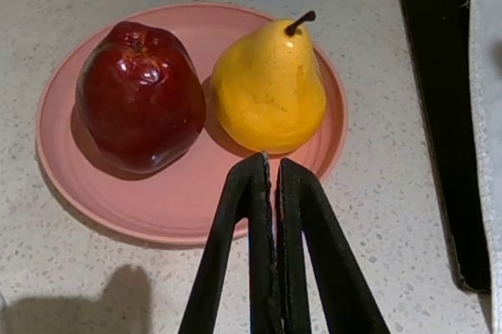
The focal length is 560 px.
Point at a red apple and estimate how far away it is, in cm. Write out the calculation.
Location: (139, 88)
Endpoints: (104, 38), (178, 157)
Size in pixels = sqrt((178 - 104)^2 + (157 - 38)^2) = 140 px
Real size: about 7.8 cm
Distance = focal length * real size / size in pixels = 560 * 7.8 / 140 = 31.2 cm
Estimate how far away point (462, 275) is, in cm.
31.7
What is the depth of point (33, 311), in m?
0.310
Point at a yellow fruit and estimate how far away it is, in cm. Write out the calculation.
Location: (265, 80)
Endpoints: (260, 28), (277, 153)
Size in pixels = sqrt((277 - 260)^2 + (153 - 28)^2) = 126 px
Real size: about 7.5 cm
Distance = focal length * real size / size in pixels = 560 * 7.5 / 126 = 33.3 cm
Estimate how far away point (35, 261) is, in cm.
32.7
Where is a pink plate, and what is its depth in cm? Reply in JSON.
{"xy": [159, 207], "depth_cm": 33.9}
